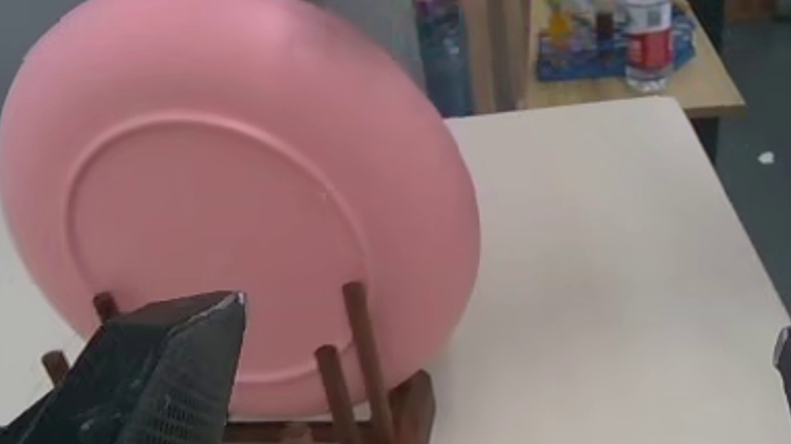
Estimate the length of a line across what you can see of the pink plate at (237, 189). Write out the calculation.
Physical size ≈ 16.9 cm
Edge pixels: (17, 75), (463, 307)
Size in the image = √((463 − 17)² + (307 − 75)²) = 503 px
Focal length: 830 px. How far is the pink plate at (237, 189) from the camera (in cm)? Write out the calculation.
Distance from the camera = focal length × physical size / size in the image = 830 × 16.9 / 503 = 27.9 cm
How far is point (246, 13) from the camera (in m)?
0.245
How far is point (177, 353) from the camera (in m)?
0.078
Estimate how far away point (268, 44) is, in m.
0.245
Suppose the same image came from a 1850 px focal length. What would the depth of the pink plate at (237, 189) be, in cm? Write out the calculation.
Distance from the camera = focal length × physical size / size in the image = 1850 × 16.9 / 503 = 62.2 cm
